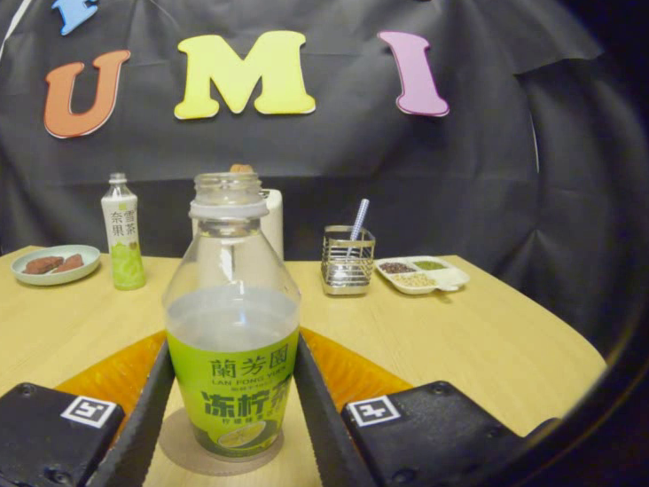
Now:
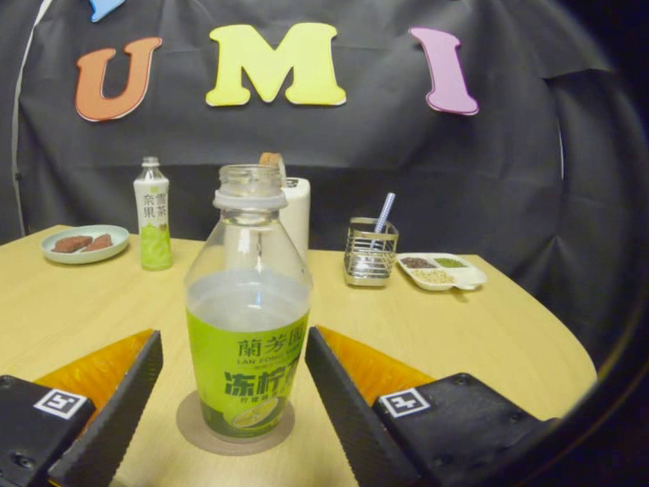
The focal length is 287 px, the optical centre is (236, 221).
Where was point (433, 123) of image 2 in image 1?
[403, 127]
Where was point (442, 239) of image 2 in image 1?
[419, 242]
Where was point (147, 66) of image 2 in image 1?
[116, 80]
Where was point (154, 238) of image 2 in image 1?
[125, 256]
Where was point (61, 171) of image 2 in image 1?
[31, 189]
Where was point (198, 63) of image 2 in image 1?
[166, 75]
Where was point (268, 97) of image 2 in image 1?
[237, 107]
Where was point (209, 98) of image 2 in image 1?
[178, 111]
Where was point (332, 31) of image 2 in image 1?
[300, 38]
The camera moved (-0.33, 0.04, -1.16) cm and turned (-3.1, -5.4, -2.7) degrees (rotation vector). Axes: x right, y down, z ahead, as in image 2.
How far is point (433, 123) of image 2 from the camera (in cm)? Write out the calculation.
In image 1: (403, 127)
Lens distortion: too large to triangulate
Depth by eye ≈ 52.4 cm
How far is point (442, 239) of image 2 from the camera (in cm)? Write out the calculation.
In image 1: (419, 242)
Lens distortion: too large to triangulate
Depth by eye ≈ 57.6 cm
